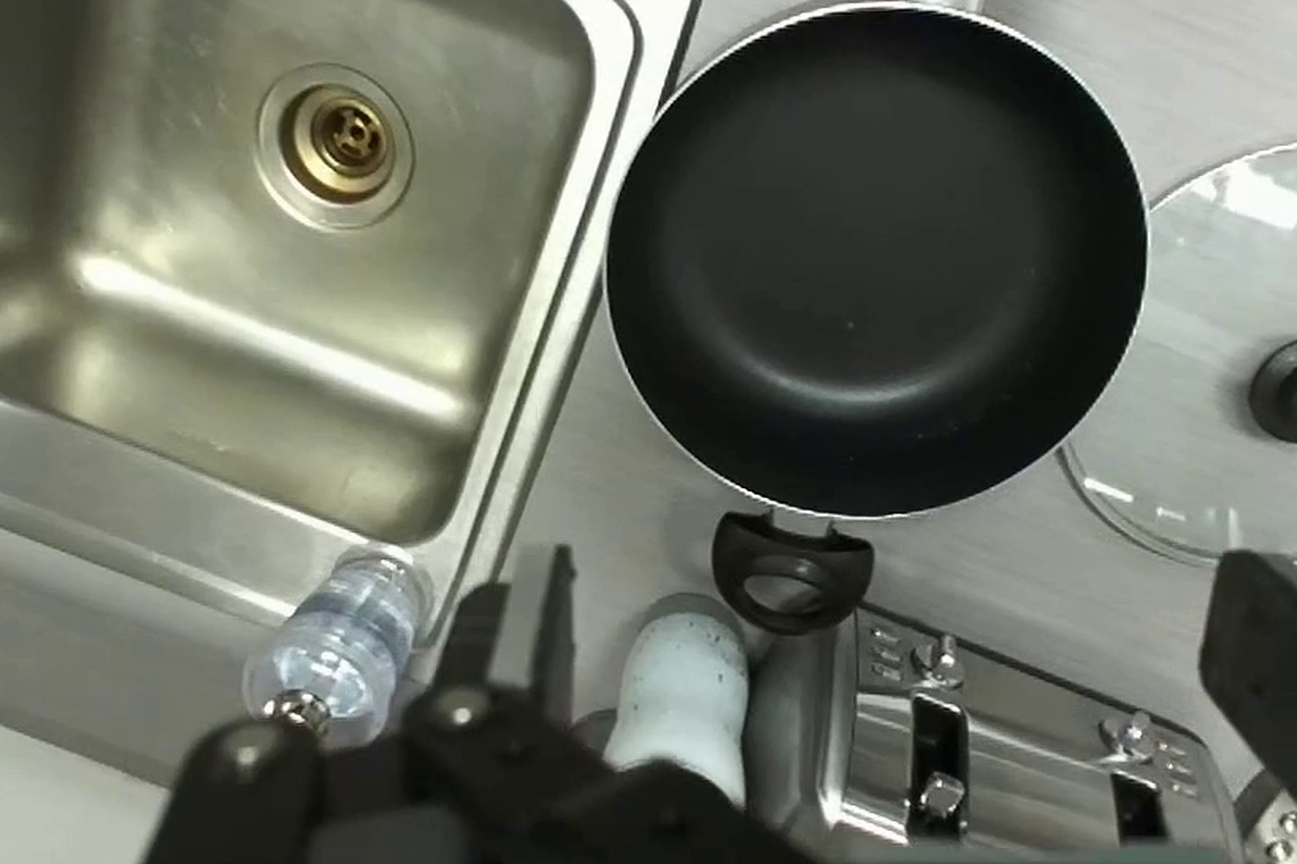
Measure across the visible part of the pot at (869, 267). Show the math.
Physical size ≈ 25.1 cm
Edge pixels: (604, 266), (1125, 145)
Size in pixels = √((1125 − 604)² + (266 − 145)²) = 535 px
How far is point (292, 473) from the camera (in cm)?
83.2
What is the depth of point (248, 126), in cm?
86.0
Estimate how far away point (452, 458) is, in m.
0.84
